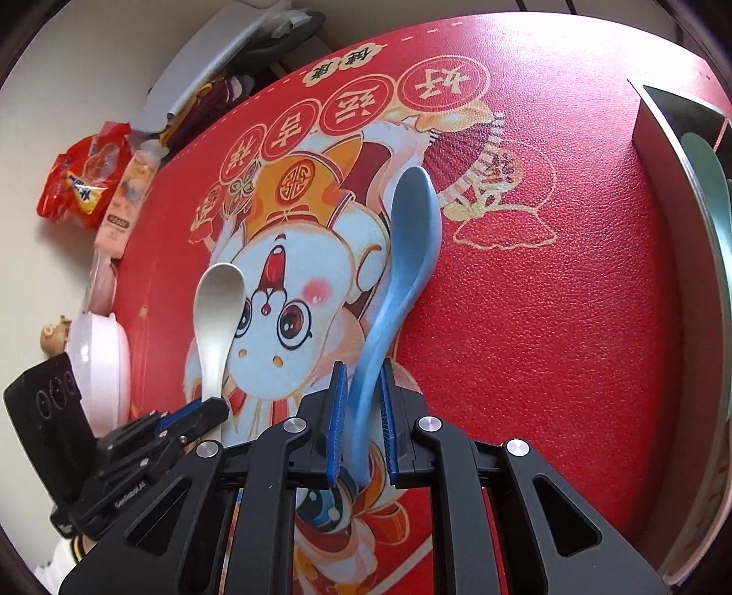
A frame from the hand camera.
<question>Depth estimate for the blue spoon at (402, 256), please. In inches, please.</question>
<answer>4.9 in.</answer>
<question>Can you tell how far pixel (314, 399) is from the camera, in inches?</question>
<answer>3.7 in.</answer>
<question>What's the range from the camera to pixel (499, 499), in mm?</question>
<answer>55 mm.</answer>
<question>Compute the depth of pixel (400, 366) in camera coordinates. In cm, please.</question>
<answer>12.6 cm.</answer>
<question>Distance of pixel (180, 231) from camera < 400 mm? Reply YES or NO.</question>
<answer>YES.</answer>
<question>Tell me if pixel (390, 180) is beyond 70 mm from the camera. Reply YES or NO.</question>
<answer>YES.</answer>
